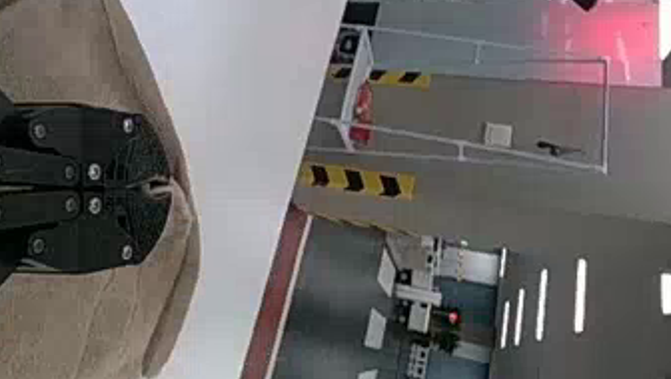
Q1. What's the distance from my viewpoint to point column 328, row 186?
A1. Depth: 2.32 m.

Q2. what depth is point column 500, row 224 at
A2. Roughly 2.32 m.

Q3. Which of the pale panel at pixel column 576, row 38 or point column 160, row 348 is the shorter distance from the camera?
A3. Point column 160, row 348, I think.

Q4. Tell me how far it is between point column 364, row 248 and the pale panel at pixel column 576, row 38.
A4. About 3.49 m, straight-line.

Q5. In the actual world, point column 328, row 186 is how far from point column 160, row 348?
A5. approx 1.98 m

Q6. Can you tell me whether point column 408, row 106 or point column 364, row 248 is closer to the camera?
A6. Point column 408, row 106 is closer.

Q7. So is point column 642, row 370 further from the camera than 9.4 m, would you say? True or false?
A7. false

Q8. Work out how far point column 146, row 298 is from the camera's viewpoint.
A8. Point column 146, row 298 sits about 0.34 m away.

